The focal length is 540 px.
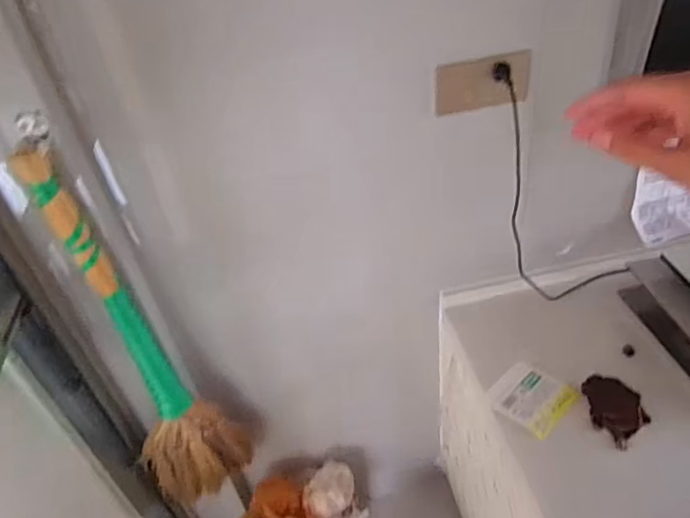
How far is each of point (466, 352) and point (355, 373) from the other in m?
0.58

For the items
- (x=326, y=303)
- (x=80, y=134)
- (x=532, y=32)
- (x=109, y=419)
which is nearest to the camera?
(x=80, y=134)

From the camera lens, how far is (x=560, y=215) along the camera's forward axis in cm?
124.0

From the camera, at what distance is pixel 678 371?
1.03 m

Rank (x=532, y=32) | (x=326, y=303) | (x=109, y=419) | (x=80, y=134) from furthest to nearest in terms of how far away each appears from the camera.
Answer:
(x=326, y=303) > (x=109, y=419) > (x=532, y=32) > (x=80, y=134)

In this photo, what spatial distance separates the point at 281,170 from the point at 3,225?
78.2cm

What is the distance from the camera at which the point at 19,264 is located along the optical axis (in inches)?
37.51

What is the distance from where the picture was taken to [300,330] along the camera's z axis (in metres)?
1.72

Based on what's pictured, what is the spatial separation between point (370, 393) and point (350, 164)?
2.326 ft

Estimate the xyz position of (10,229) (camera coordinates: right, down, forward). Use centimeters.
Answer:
(-55.2, -4.7, 93.1)

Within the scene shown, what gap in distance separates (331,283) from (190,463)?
650 millimetres

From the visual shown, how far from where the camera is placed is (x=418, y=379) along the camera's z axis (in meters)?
1.65

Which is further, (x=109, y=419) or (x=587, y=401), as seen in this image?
(x=109, y=419)

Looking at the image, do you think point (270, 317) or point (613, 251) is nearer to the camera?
point (613, 251)

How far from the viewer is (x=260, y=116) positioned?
1.57 m

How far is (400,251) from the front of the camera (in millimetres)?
1581

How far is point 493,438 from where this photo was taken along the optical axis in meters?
1.06

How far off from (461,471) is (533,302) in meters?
0.54

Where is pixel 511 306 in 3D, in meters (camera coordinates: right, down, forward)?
(0.377, 0.107, 1.198)

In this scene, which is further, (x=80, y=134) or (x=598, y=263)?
(x=598, y=263)

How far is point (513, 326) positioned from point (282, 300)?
2.524 ft

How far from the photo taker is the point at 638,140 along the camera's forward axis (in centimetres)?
37.0

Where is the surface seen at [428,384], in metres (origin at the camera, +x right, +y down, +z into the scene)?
(0.257, 0.389, 1.646)
